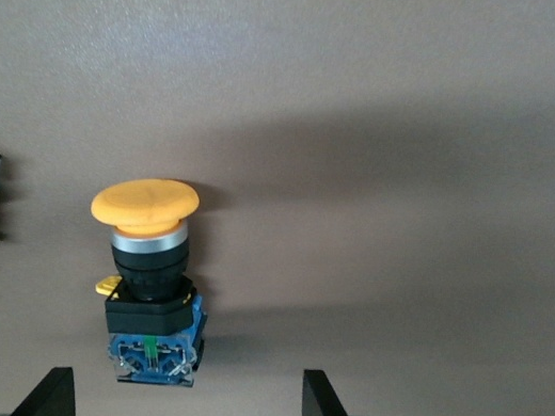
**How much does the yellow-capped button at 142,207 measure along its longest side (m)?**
0.038

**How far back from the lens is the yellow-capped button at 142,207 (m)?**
0.145

